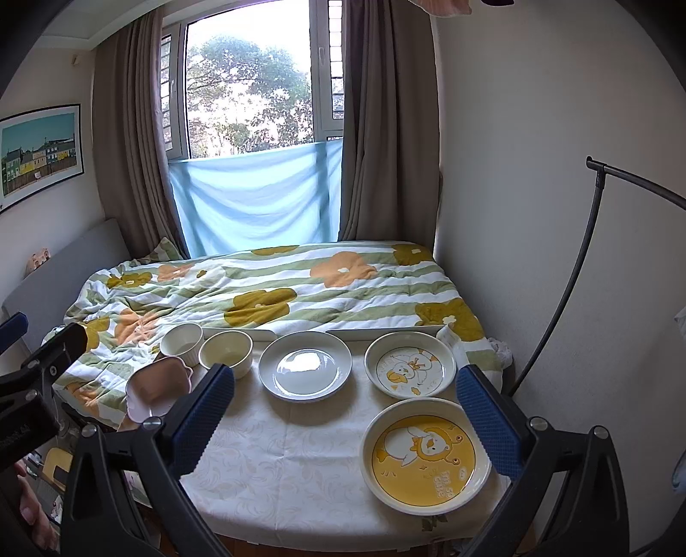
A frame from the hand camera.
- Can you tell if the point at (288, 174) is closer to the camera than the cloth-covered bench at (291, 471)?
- nope
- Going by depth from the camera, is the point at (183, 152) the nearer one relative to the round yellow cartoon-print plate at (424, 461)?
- nope
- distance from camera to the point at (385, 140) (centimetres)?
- 126.2 centimetres
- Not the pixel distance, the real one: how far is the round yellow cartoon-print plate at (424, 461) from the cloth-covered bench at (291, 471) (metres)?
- 0.193 metres
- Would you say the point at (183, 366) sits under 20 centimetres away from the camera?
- nope
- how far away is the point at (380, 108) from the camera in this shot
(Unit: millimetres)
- 1161 millimetres
